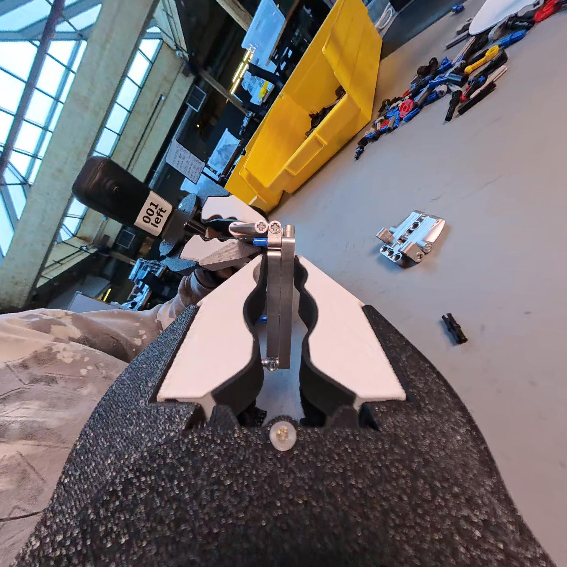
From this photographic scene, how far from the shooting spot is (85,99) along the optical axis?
12.807 ft

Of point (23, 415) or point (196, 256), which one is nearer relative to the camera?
point (196, 256)

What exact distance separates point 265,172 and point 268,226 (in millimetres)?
367

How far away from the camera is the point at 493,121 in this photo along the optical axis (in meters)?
0.16

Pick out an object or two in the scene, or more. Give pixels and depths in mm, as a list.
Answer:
- silver panel assembly [411,236]: 166 mm
- black pin [454,330]: 120 mm
- long grey beam [278,294]: 145 mm

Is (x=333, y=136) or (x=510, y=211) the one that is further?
(x=333, y=136)

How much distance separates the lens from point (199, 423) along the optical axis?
0.06 m

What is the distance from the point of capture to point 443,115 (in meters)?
0.21

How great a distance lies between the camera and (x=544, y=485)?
8.0 centimetres

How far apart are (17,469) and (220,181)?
9.052 ft

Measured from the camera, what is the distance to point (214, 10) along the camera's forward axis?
4853 millimetres

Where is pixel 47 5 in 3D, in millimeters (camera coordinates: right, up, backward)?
(-3623, 4267, -3655)

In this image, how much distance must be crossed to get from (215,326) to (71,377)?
0.34 meters

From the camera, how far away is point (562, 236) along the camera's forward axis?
0.10 meters

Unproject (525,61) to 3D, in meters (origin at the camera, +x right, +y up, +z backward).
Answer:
(0.166, 0.152, -0.163)

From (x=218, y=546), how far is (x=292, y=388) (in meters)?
0.18

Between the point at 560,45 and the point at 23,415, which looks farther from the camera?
the point at 23,415

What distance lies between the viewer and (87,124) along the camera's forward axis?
13.189 ft
